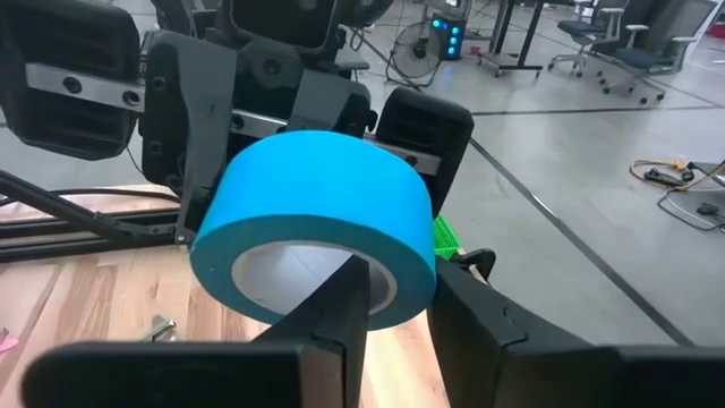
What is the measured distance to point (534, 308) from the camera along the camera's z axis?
5.446 feet

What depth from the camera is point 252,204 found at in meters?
0.07

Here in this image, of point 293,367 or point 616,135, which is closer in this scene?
point 293,367

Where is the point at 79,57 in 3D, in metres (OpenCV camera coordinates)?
(-0.112, -0.058, 0.144)

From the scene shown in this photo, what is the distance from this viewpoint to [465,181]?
8.127 feet

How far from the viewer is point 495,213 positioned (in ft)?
7.27

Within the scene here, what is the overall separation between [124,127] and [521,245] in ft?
6.89

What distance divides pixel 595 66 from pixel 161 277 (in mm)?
6050

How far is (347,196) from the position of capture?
7.5 cm

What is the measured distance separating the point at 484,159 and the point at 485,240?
95.0 centimetres

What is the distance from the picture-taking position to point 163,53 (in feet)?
0.43

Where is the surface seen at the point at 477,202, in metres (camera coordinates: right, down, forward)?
(0.714, -0.021, 2.296)

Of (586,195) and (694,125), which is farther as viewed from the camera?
(694,125)

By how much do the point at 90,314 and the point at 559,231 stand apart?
222.9 cm

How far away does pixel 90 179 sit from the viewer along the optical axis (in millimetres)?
2103

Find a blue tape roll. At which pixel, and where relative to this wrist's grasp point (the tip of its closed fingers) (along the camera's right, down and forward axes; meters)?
(315, 222), offset (-0.020, -0.015, -0.038)

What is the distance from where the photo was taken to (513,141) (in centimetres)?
305.4

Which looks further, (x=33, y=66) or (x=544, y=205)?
(x=544, y=205)
